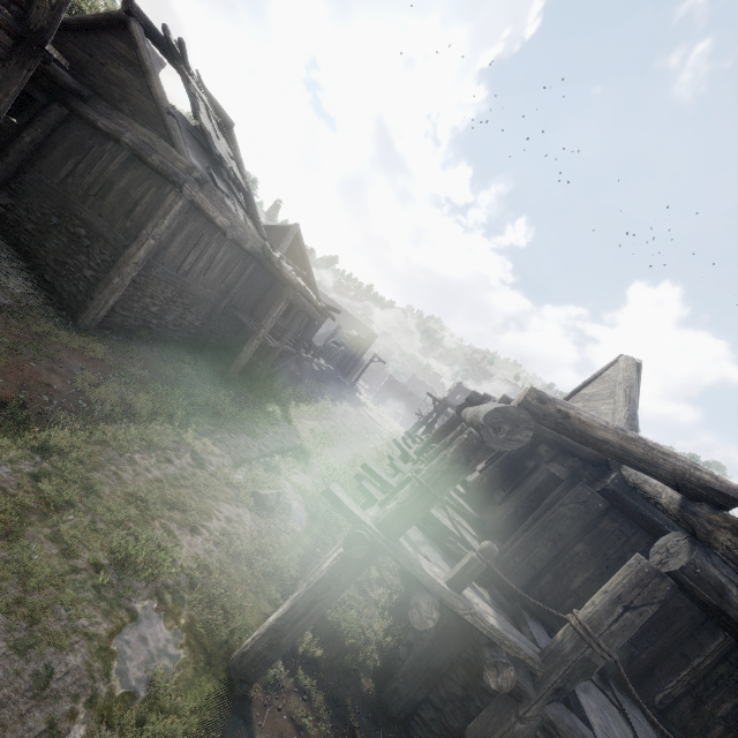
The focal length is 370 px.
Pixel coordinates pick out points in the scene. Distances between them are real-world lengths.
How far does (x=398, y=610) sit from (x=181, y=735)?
5356 mm

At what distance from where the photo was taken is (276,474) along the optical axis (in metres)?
10.3

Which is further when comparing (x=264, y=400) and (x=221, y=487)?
(x=264, y=400)

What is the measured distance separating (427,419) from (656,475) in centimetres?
2758

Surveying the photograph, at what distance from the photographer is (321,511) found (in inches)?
399

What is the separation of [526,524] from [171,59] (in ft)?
56.6

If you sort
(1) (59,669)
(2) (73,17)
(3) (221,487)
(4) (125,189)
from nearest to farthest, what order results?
(1) (59,669), (3) (221,487), (4) (125,189), (2) (73,17)

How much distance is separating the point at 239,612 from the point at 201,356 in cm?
1152

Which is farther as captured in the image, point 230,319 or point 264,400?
point 230,319

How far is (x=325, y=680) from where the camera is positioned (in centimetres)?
588

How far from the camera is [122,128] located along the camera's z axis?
10828 millimetres

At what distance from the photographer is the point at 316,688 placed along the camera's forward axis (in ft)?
18.5

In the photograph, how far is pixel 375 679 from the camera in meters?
6.59

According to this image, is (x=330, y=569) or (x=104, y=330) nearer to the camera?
(x=330, y=569)

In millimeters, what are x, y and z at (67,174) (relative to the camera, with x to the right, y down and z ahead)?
(-8746, -5636, 10703)

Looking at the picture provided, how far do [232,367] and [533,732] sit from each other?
13860 millimetres

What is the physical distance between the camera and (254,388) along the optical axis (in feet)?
54.5

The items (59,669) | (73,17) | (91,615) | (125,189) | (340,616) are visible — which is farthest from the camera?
(73,17)

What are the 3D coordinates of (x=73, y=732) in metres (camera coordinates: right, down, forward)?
(-2.58, 3.17, 3.22)

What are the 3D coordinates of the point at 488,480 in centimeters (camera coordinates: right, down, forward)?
(341, 318, 1053)

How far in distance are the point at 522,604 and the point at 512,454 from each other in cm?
500

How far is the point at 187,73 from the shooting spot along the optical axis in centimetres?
1141

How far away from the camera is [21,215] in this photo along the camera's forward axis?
10672 mm
